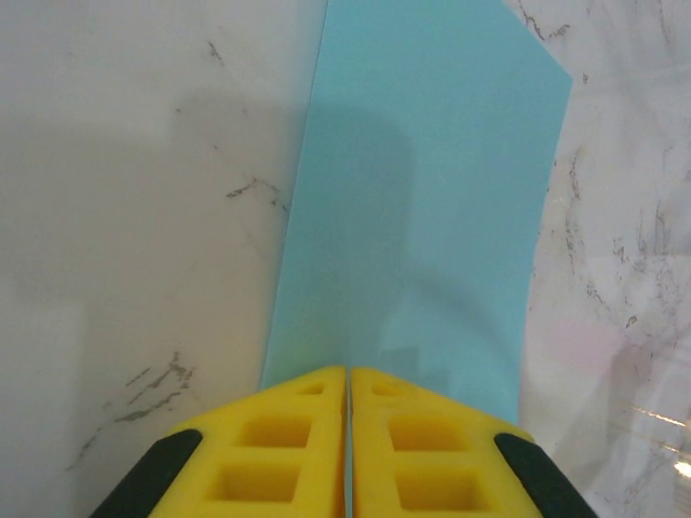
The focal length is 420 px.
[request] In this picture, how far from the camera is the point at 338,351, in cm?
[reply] ~9.3 centimeters.
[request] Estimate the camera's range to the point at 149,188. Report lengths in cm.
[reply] ~6.5 centimeters.
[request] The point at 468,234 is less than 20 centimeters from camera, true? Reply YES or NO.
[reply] YES.
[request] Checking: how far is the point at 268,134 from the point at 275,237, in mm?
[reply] ~19 millimeters.
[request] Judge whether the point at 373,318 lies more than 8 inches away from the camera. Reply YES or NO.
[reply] NO.
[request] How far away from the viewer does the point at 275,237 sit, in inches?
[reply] ~3.2 inches.
